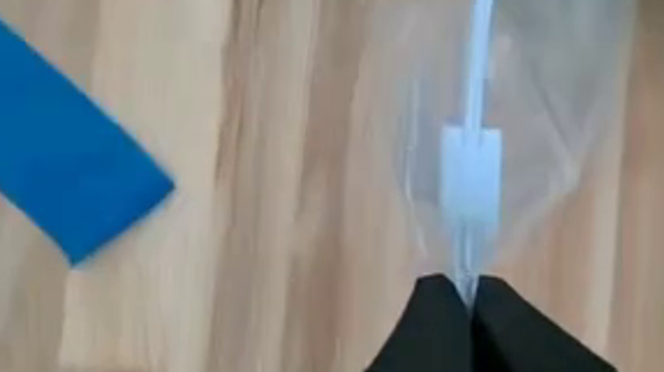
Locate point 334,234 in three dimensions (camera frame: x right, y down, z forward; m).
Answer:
(0.001, 0.020, 0.306)

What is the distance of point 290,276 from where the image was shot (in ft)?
1.00

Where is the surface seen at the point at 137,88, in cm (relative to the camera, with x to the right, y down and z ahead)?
(-7.8, -3.9, 31.1)

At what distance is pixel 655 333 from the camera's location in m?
0.30

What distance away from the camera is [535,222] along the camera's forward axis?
12.07 inches

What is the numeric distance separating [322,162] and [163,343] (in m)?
0.10

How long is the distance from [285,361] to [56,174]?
0.389 ft

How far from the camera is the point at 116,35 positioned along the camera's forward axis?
12.30 inches

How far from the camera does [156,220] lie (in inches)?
12.10

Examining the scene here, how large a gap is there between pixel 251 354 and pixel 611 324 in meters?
0.15

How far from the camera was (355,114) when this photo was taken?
310mm

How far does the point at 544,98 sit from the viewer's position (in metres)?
0.31

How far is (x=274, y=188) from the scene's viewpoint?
30.8 cm

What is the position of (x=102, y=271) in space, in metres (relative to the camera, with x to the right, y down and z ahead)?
(-0.091, 0.034, 0.306)

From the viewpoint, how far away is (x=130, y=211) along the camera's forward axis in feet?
1.01

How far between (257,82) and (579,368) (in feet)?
0.83

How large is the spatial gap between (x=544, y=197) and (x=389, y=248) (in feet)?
0.23

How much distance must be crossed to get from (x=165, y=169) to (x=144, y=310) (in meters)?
0.06
